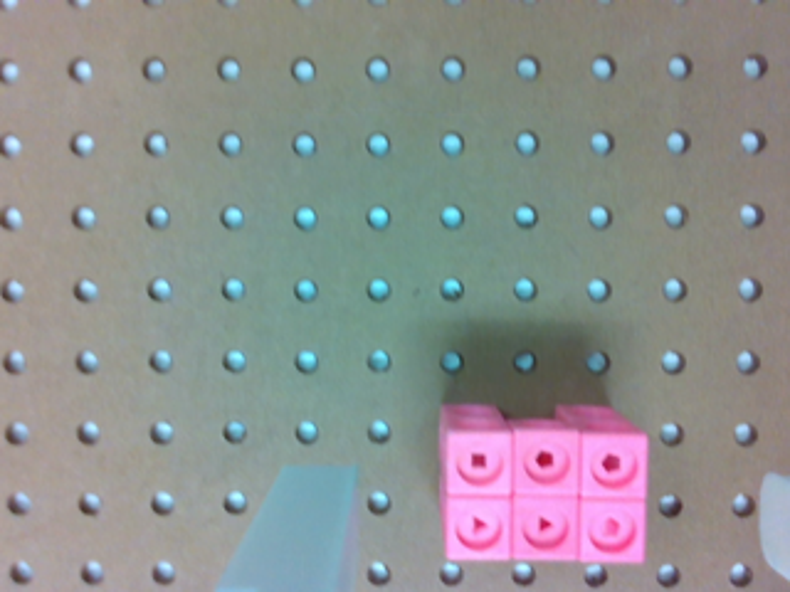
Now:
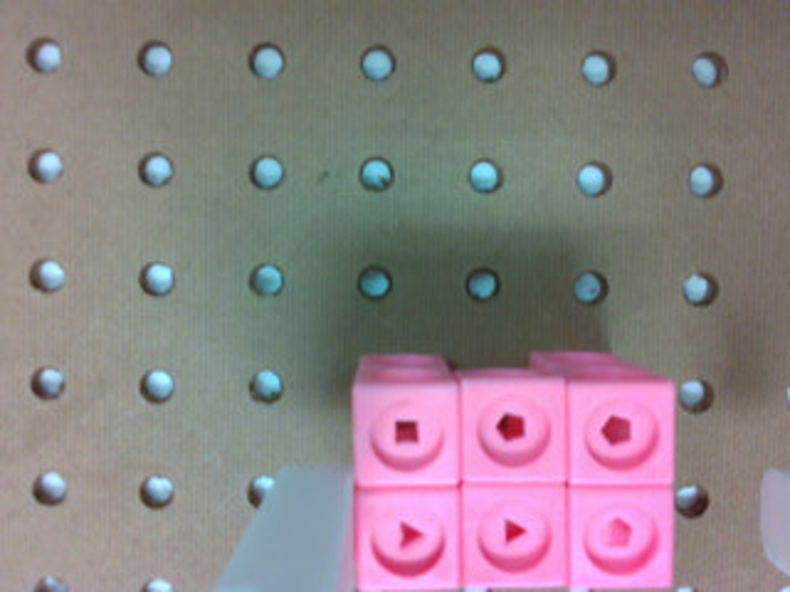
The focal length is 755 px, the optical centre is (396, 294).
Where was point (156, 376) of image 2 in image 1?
[305, 425]
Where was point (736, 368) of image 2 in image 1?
[699, 416]
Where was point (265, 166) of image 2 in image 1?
[376, 284]
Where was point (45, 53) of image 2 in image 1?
[231, 213]
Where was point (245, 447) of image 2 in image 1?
[366, 473]
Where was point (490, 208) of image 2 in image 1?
[528, 310]
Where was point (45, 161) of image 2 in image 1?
[232, 286]
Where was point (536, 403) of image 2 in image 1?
[561, 445]
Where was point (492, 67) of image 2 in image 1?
[528, 216]
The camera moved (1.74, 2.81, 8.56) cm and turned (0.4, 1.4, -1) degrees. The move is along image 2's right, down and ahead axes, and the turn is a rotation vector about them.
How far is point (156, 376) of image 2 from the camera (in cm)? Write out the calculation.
Same point in image 1: (305, 425)
Lens distortion: small
With the camera's turn undone = (305, 425) rotated by (-0.4, -1.4, 1) degrees = (284, 429)
Parallax in x = 284 - 156 = 128 px
Pixels from centre = 284 - 396 = -112 px
Depth = (focal length * move right - pixels from centre * move ahead) / parallax = (755 * 1.74 - (-112) * 8.56) / 128 = (1313.7 - (-958.72)) / 128 = 2272.42 / 128 = 17.8 cm
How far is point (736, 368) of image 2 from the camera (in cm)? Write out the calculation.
Same point in image 1: (699, 416)
Lens distortion: small
With the camera's turn undone = (699, 416) rotated by (-0.4, -1.4, 1) degrees = (676, 425)
Parallax in x = 676 - 736 = -60 px
Pixels from centre = 676 - 396 = 280 px
Depth = (focal length * move right - pixels from centre * move ahead) / parallax = (755 * 1.74 - 280 * 8.56) / (-60) = (1313.7 - 2396.8) / (-60) = -1083.1 / (-60) = 18.1 cm
